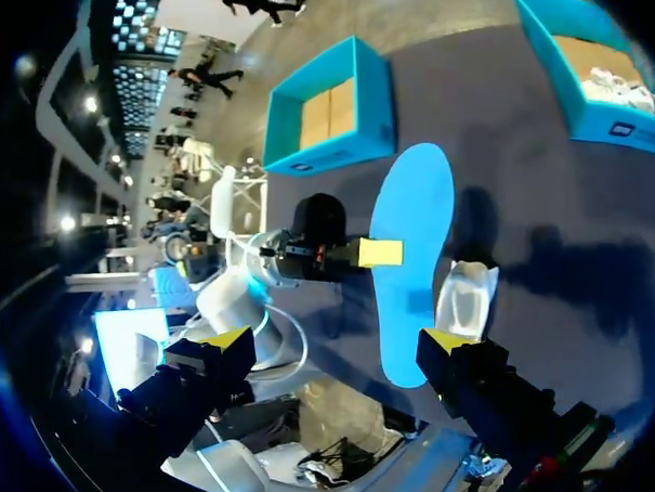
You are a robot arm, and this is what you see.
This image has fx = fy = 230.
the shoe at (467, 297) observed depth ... 0.32 m.
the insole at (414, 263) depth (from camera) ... 0.19 m.
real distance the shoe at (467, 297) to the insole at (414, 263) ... 0.22 m.
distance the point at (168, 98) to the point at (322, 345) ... 7.26 m.
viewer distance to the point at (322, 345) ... 0.68 m.
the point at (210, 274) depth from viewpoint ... 2.46 m.
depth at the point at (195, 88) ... 4.64 m.
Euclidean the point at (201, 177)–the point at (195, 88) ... 4.86 m.
